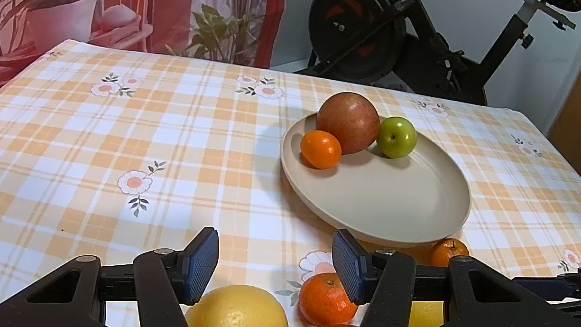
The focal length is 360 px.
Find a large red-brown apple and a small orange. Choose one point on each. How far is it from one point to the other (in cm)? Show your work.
Large red-brown apple: at (347, 116), depth ≈ 34.3 cm
Small orange: at (321, 148), depth ≈ 33.2 cm
Difference across the image ≈ 4.2 cm
Depth difference = 34.3 - 33.2 = 1.1 cm
Straight-line distance = √(difference across the image² + depth difference²) = √(4.2² + 1.1²) = 4.3 cm
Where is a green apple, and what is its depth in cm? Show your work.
Pixel: (398, 135)
Edges: (393, 158), (401, 117)
Apparent span = √((401 - 393)² + (158 - 117)²) = 42 px
Physical span ≈ 4.5 cm
Depth = focal length · physical span / apparent span = 360 · 4.5 / 42 = 38.6 cm
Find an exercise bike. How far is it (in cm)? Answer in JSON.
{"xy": [361, 13], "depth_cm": 132.9}
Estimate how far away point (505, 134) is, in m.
0.503
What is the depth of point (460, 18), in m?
1.285
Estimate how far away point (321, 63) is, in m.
1.568
